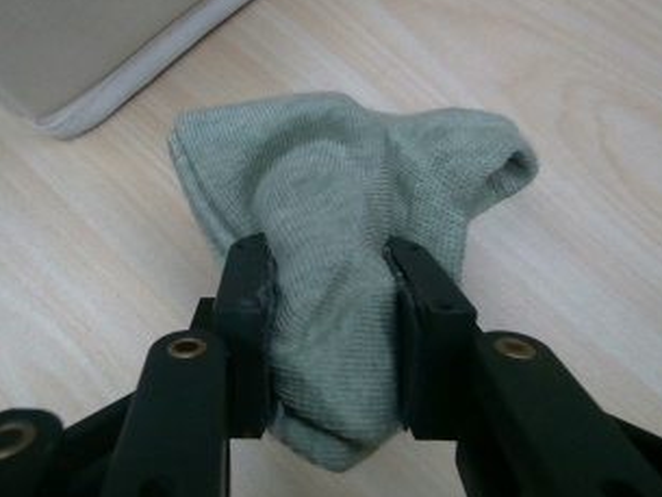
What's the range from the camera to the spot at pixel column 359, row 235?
9.0 cm.

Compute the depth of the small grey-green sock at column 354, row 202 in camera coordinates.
9.3 cm.

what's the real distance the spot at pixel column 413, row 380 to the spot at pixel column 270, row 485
8.1 cm.

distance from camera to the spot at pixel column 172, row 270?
14.7 cm.

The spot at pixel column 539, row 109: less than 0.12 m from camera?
Nope.

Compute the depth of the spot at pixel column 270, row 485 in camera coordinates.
13.6 cm.

